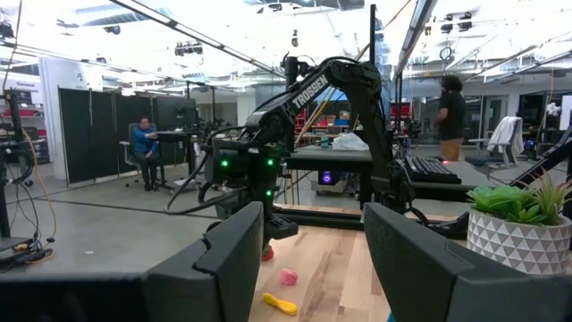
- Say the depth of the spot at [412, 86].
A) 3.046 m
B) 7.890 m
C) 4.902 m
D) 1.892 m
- C
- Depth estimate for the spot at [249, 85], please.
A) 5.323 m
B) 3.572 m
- A
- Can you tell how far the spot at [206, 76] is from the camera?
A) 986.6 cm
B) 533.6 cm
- B
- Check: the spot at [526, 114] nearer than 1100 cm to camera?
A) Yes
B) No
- A
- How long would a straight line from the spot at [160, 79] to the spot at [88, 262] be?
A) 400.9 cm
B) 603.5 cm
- A
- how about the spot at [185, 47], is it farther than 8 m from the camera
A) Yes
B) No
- B
